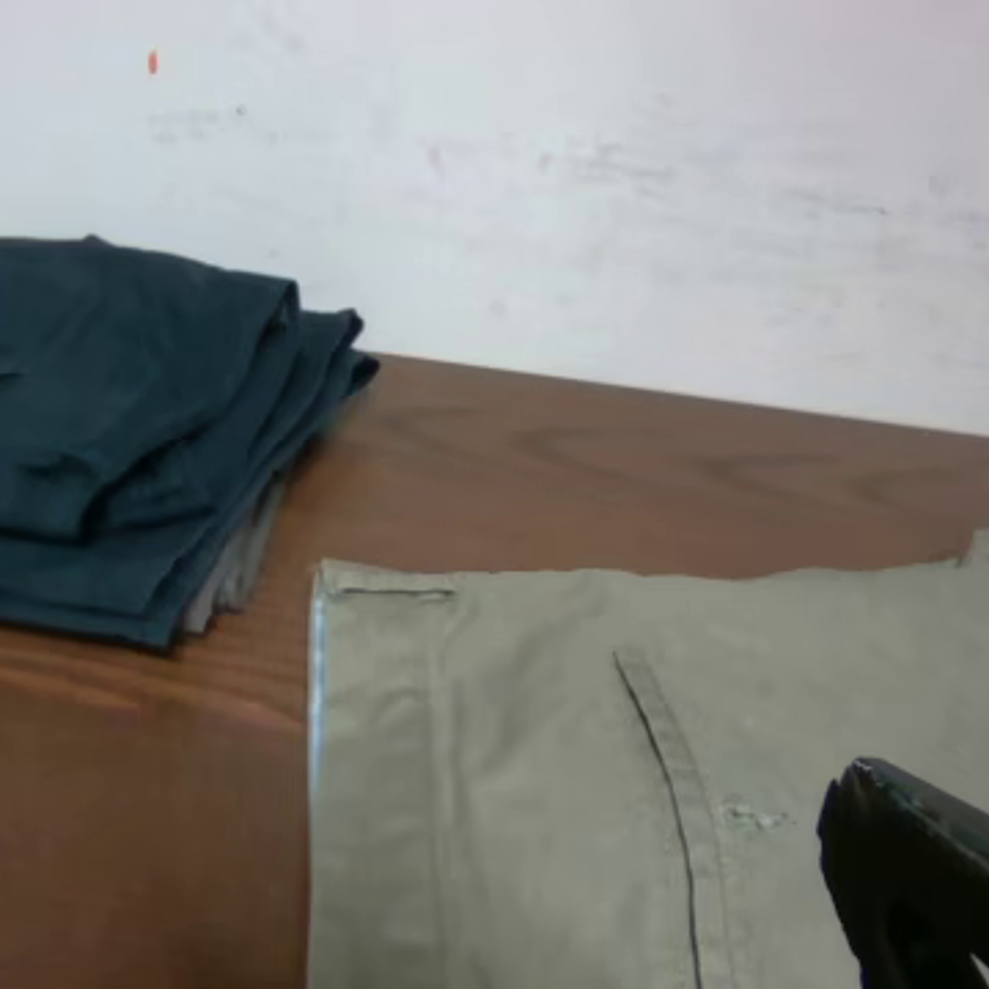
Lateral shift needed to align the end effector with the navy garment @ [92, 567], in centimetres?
Looks like 12.0 cm left.
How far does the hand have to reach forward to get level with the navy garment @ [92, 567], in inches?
About 8.8 in along the axis.
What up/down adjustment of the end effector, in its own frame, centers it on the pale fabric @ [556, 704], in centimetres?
Move 13.6 cm down.
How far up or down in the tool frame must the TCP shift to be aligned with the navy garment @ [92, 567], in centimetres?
Go 10.2 cm down.
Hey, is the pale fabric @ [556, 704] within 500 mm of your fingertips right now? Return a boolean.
true
